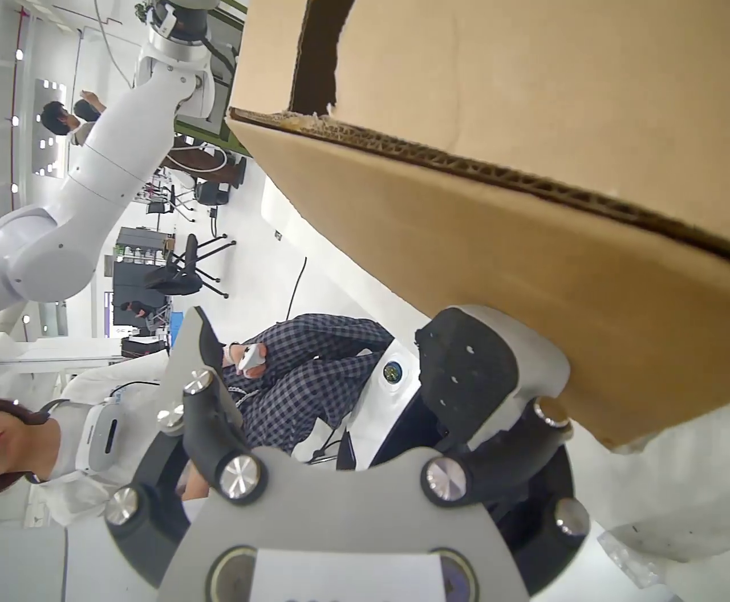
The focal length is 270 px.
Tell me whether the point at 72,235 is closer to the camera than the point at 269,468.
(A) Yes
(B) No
B
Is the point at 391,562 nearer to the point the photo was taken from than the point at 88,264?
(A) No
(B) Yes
B
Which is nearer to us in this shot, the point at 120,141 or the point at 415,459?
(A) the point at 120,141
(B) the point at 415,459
B
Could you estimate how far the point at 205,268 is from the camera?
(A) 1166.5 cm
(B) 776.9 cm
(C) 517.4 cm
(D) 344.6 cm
D
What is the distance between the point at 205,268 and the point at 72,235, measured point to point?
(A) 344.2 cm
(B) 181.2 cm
A
